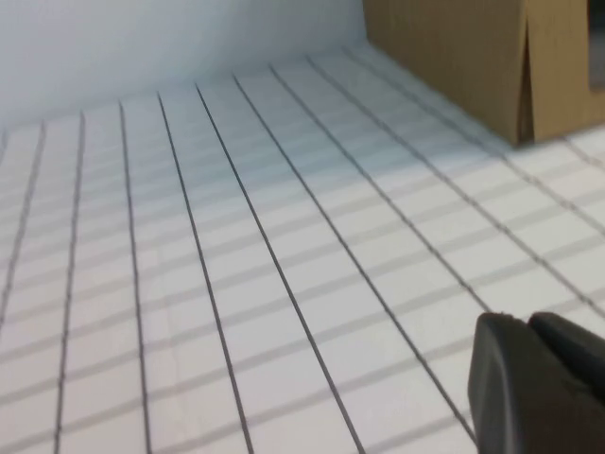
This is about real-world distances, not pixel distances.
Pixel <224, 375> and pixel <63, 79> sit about 49.9 cm from each other.
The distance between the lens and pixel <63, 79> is 67.0 cm.
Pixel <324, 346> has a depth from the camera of 31.4 cm.
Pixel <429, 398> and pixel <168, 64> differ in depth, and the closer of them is pixel <429, 398>.
